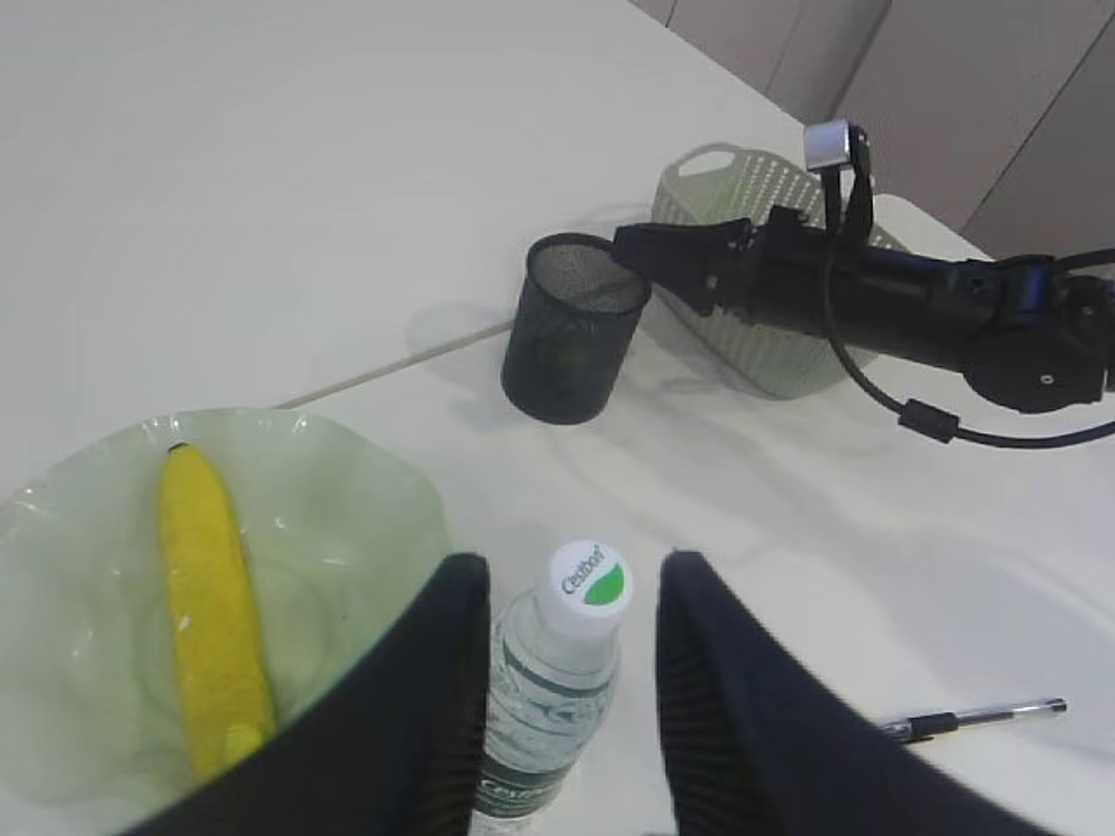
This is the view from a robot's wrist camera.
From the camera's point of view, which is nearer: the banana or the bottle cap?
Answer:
The bottle cap
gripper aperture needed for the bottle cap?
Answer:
1.1 inches
